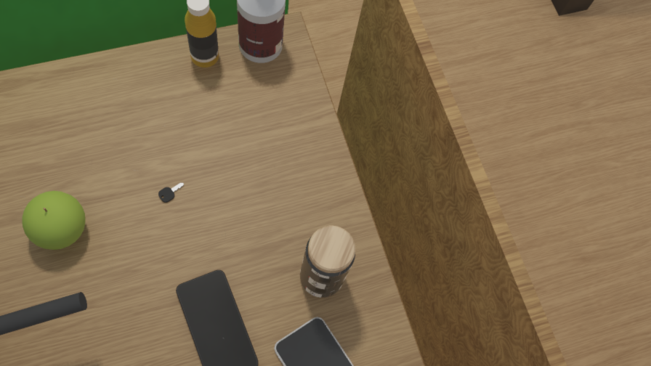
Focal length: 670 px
Work out how far the surface at (195,311) is from the camera's viewpoint. Give it in mm. -> 899 mm.
Camera distance of the surface at (351,240)? Give it in mm. -> 817 mm.
From the viewpoint of this shot, is the surface at (278,30) under 400 mm away? Write 1 for yes and 0 for no. -> 0
How far into the scene is the key @ (168,192), counting from the camera? Give it in mm. -> 963 mm.
From where this photo was taken, how far away is the bottle @ (201,33)? Give it in mm. -> 966 mm.
